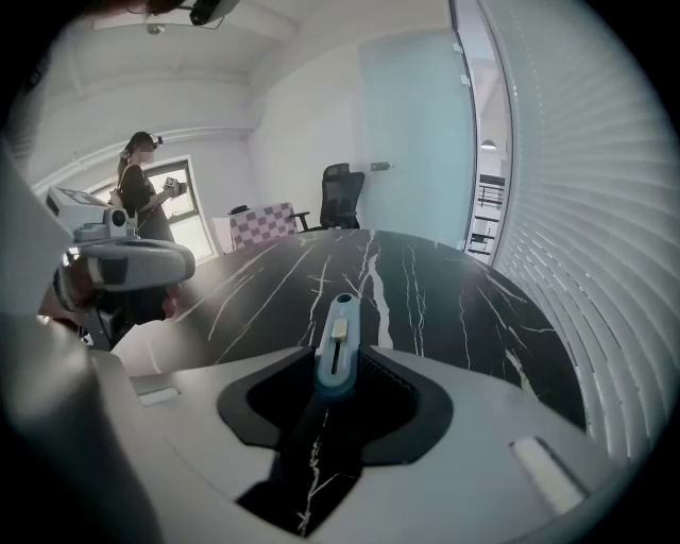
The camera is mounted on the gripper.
How far is the spot at (407,174) away from the spot at (438,299) (meters)? Just the number. -> 1.50
Would the spot at (438,299) be more than 0.1 metres from the camera in this shot? Reply YES or NO. -> YES
checking depth order, the spot at (375,162) or the spot at (298,254) nearer the camera? -> spot at (298,254)
